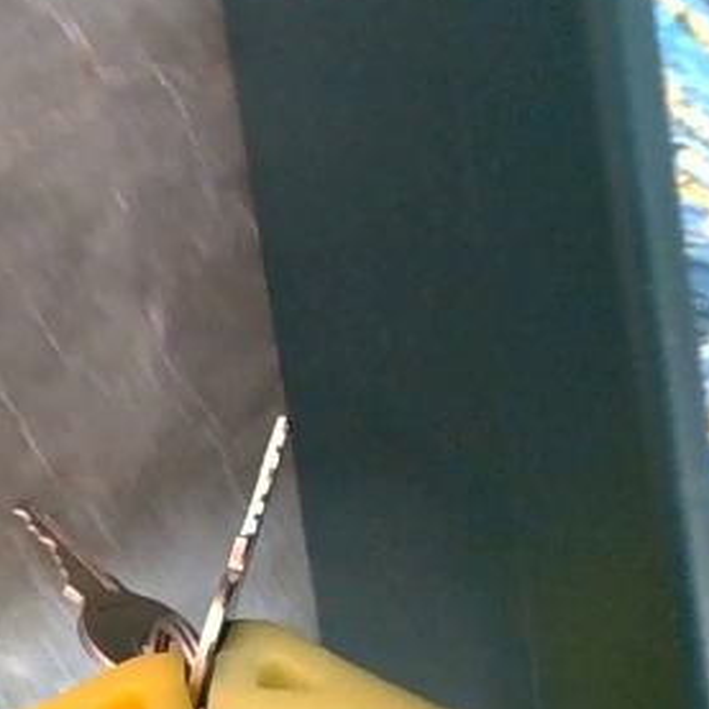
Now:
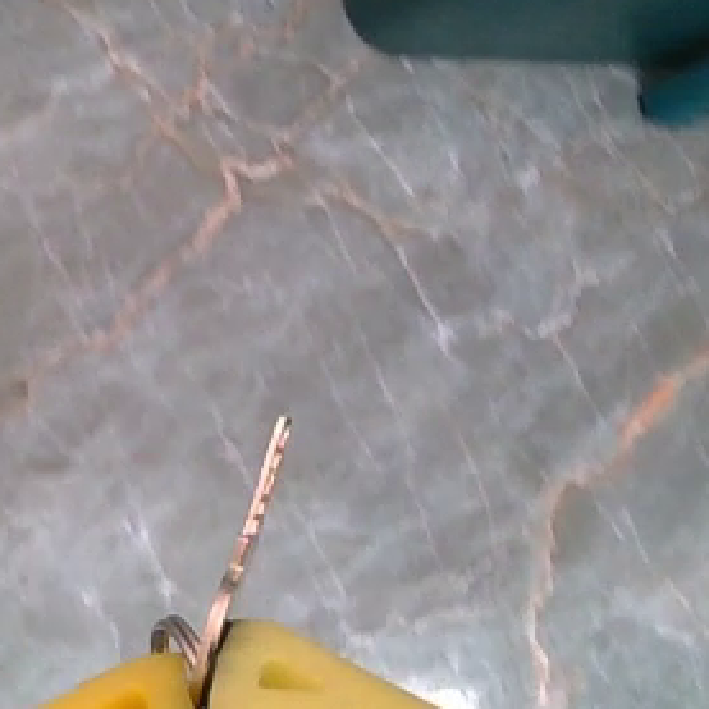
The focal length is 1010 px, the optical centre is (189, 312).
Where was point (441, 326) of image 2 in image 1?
out of view
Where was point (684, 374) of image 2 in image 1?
out of view
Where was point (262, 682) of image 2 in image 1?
on the gripper
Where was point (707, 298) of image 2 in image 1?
out of view
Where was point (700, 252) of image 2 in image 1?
out of view
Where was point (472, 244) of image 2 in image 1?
out of view
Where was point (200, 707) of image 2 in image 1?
on the gripper
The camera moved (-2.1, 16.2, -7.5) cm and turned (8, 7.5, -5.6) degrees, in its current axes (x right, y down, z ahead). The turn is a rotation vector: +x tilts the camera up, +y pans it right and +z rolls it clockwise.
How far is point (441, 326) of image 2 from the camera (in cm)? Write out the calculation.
Same point in image 1: out of view, so can't triangulate
Estimated depth ≈ 20.1 cm
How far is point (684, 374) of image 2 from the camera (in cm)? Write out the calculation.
Same point in image 1: out of view, so can't triangulate
Estimated depth ≈ 22.2 cm
